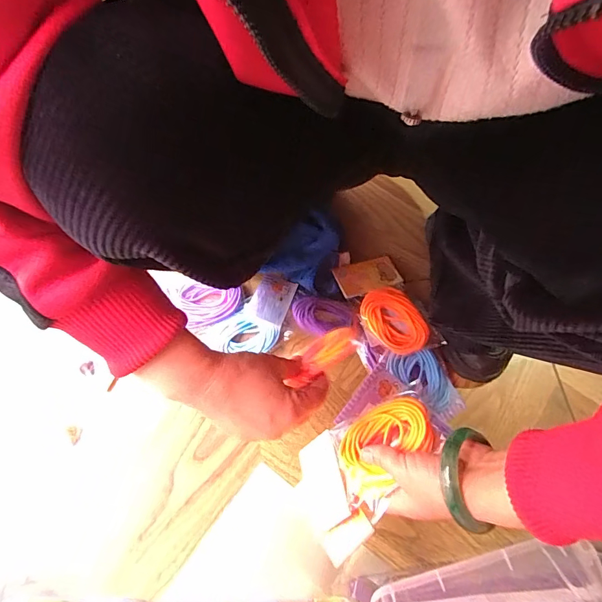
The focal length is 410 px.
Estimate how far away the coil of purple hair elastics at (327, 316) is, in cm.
53.0
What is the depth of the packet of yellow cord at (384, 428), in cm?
39.3
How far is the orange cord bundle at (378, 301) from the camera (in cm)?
54.4
